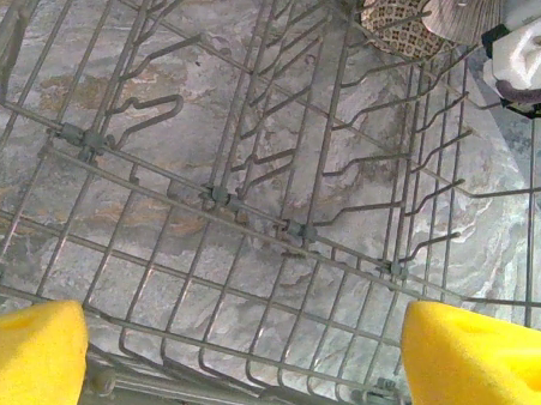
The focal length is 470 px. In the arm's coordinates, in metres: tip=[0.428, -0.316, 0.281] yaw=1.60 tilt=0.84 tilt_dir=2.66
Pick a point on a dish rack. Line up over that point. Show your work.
Dish rack: pixel (182, 147)
Spot straight below the gripper: (56, 293)
Error right in the picture ≈ 0.088 m
Error up in the picture ≈ 0.113 m
Picture right, in the arm's axes = (cos(yaw), sin(yaw)) = (cos(1.60), sin(1.60)) = (-0.029, 1.000)
Picture up, in the arm's axes = (-sin(yaw), cos(yaw)) = (-1.000, -0.029)
Move = error right * picture right + error up * picture up = 0.088 * (-0.029, 1.000) + 0.113 * (-1.000, -0.029) = (-0.116, 0.085) m
Target = tip + move = (0.428, -0.316) + (-0.116, 0.085) = (0.312, -0.231) m
Distance to move = sqrt((-0.116)^2 + 0.085^2) = 0.144 m
Already lined up (within 0.02 m)? 0.144 >= 0.02, so no
